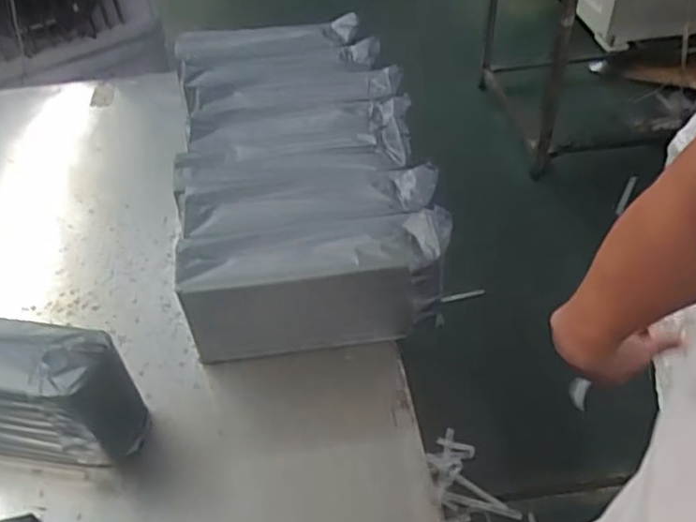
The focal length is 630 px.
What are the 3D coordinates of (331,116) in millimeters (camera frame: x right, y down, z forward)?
(-25, -211, 931)

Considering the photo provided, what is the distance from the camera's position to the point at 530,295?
2.036 m

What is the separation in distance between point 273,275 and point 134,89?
0.774m

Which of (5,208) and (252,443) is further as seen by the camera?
(5,208)

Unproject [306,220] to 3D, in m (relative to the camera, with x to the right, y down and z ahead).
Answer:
(-0.049, -0.048, 0.753)

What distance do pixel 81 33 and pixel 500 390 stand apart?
1818 millimetres

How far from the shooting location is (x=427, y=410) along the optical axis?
1.713 m

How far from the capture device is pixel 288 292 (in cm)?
71.6

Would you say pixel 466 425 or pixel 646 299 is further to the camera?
pixel 466 425

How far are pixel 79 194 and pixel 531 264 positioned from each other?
1.559 m

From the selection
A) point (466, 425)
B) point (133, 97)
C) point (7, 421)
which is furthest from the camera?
point (466, 425)

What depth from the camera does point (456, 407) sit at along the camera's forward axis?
5.601ft

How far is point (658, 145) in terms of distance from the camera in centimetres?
249.4

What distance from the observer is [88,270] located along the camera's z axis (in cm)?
91.2

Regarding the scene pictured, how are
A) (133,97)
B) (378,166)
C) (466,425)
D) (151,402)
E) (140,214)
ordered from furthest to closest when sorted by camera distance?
(466,425)
(133,97)
(140,214)
(378,166)
(151,402)

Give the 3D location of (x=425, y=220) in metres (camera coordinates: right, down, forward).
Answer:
(0.088, -0.045, 0.718)

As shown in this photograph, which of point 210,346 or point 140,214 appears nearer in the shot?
point 210,346

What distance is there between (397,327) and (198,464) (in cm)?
28.0

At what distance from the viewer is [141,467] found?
0.698 meters

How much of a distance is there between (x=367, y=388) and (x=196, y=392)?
0.205 metres

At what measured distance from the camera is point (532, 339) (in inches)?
72.82

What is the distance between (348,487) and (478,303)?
1408mm

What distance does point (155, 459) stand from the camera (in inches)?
27.65
